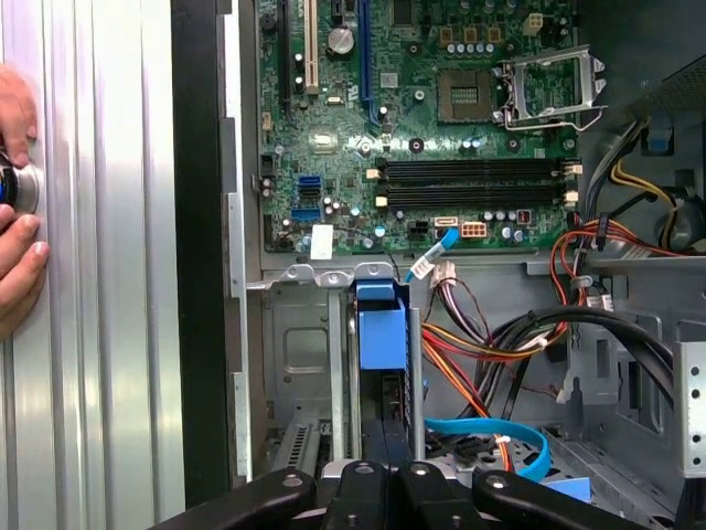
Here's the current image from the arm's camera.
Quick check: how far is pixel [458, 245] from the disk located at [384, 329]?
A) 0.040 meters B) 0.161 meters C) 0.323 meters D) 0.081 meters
B)
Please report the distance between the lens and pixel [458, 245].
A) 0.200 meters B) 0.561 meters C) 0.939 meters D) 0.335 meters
D)
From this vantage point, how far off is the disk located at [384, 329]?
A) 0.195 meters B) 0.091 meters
A)
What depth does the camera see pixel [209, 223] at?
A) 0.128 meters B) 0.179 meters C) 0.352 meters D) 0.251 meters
B)
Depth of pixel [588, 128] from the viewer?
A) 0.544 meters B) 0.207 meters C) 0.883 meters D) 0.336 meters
D)
